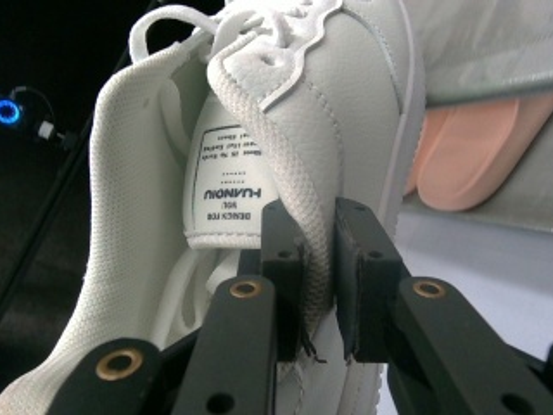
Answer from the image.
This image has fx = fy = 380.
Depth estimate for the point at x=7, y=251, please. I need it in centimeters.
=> 107.7 centimeters
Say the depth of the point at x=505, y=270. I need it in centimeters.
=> 31.7 centimeters
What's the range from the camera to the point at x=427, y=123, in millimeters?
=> 429 millimeters
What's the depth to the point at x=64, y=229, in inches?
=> 45.0 inches
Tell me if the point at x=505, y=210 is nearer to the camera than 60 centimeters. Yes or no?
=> yes
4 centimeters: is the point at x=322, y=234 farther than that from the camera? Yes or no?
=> yes
